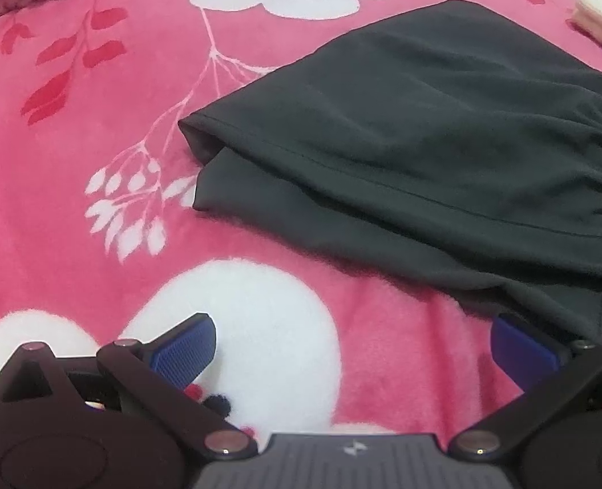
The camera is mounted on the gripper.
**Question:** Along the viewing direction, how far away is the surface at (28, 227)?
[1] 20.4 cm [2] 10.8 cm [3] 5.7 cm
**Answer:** 1

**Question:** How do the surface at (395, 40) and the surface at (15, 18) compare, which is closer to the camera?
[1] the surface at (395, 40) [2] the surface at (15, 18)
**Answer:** 1

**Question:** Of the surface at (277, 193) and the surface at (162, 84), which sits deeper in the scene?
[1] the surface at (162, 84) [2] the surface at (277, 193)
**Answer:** 1

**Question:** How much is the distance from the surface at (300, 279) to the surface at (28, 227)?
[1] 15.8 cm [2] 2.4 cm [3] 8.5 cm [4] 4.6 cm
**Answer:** 1

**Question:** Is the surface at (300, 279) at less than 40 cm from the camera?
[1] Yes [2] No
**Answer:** 1

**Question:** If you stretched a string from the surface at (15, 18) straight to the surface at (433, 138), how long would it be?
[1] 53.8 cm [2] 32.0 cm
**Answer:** 1

